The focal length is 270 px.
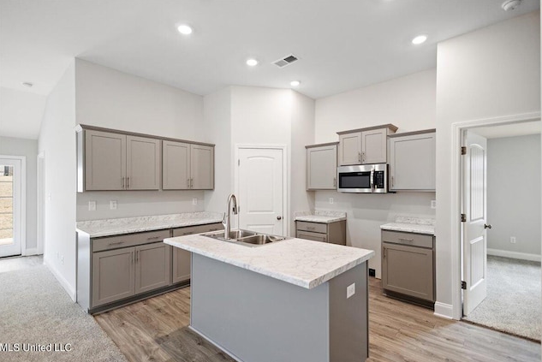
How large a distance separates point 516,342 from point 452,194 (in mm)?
1440

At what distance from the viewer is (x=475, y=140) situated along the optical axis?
3.21 m

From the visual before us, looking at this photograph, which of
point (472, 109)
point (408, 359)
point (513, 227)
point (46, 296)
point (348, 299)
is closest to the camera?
point (348, 299)

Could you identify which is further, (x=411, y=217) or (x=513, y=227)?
(x=513, y=227)

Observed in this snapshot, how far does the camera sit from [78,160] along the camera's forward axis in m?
3.31

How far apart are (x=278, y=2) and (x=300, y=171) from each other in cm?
276

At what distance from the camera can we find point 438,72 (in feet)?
10.0

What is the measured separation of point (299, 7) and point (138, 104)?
9.05ft

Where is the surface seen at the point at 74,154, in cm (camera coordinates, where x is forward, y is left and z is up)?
(343, 253, 34)

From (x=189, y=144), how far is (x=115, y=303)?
2.39 meters

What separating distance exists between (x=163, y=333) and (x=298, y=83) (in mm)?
3792

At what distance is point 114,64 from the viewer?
11.8ft

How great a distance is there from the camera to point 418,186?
3.48 metres

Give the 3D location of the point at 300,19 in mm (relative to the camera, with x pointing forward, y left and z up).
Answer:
(2663, -298, 1612)

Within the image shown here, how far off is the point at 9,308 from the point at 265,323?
3.30 m

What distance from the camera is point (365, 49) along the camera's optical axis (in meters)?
3.23

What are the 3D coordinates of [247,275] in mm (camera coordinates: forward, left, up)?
(2138, 185, -761)

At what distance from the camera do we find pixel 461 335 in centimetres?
257

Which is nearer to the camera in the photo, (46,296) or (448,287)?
(448,287)

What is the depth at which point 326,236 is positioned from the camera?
410 cm

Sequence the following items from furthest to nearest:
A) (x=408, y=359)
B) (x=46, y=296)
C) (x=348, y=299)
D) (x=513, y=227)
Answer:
(x=513, y=227) > (x=46, y=296) > (x=408, y=359) > (x=348, y=299)

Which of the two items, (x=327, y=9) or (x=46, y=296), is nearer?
(x=327, y=9)

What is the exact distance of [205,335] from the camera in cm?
253
